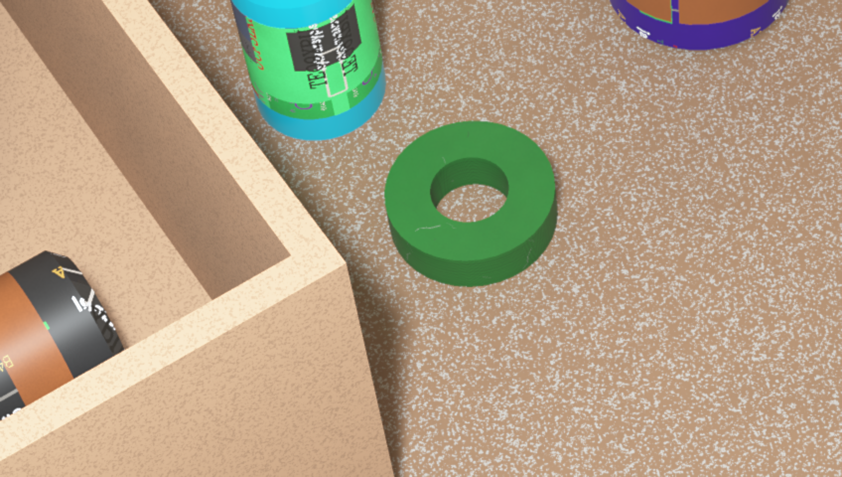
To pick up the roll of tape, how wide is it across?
About 2.7 in
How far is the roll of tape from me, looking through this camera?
About 42.1 in
